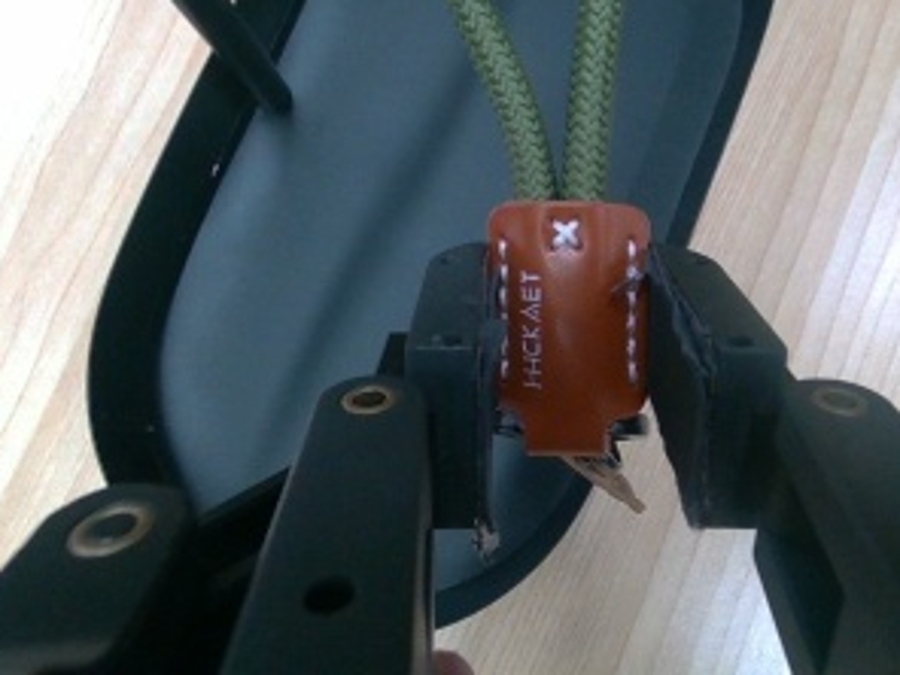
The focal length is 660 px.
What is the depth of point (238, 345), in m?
0.22
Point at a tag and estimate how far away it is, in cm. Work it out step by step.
Pixel: (567, 244)
Endpoints: (568, 202), (568, 454)
Apparent span = 454 - 202 = 252 px
True span ≈ 3.8 cm
Distance from the camera = focal length · true span / apparent span = 660 · 3.8 / 252 = 10.0 cm
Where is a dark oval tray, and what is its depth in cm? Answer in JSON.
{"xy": [305, 205], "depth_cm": 22.5}
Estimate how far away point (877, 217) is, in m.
0.23
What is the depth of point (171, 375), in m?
0.22
